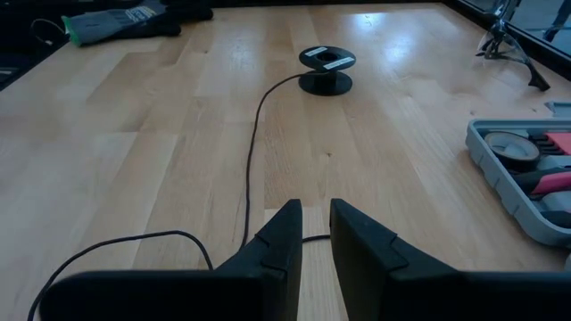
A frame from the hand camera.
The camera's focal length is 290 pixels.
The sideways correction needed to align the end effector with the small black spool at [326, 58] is 0.034 meters right.
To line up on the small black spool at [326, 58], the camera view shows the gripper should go up.
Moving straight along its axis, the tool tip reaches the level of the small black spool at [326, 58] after 0.279 meters.
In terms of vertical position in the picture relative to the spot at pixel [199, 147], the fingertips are further down.
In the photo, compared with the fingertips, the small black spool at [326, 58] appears higher.
